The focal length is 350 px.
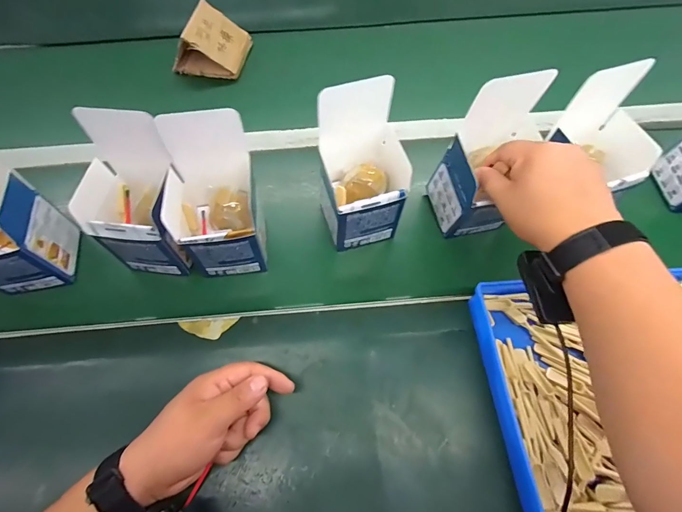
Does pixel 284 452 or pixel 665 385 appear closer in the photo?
pixel 665 385

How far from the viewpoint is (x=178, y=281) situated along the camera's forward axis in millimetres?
458

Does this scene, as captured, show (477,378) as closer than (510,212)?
No

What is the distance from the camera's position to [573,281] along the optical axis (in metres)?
0.295

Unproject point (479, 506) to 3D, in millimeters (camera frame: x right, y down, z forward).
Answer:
(128, 234, 348)

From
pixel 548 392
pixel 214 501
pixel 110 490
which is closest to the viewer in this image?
pixel 110 490

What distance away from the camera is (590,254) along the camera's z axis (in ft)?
0.937

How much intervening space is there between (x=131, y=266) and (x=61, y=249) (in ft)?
0.277

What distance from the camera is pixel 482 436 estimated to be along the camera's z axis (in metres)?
0.372

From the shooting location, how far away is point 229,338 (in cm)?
40.8

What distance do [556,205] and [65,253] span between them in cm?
53.2

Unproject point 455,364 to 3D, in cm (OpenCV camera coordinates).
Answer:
(12.4, 12.0, 40.3)

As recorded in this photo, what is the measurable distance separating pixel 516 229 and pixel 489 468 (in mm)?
233

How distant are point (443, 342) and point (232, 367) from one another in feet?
0.763

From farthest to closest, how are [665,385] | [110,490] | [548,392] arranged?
[548,392] > [110,490] > [665,385]

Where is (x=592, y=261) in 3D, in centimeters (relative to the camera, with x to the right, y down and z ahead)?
(19.2, 0.4, 28.6)

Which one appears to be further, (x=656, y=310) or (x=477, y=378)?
(x=477, y=378)

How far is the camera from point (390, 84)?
0.359 metres

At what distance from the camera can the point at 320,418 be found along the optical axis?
1.241ft

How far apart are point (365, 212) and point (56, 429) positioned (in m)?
0.429

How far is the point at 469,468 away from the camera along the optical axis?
0.361 m

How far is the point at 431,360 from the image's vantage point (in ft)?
1.327

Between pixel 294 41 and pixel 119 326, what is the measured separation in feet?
1.785
